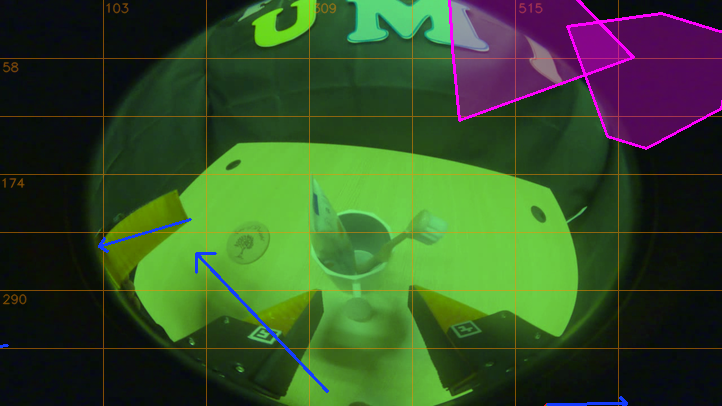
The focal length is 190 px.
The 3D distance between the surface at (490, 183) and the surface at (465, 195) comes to 106 mm.
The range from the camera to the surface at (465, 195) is 323 mm.
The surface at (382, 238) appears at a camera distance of 192 mm.
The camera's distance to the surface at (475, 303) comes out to 181 mm.
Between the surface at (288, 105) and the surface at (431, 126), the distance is 460 mm.
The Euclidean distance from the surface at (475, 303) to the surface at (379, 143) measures 491 mm.
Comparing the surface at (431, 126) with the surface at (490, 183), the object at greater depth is the surface at (431, 126).
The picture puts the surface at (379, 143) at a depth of 497 mm.
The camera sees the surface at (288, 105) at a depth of 484 mm.
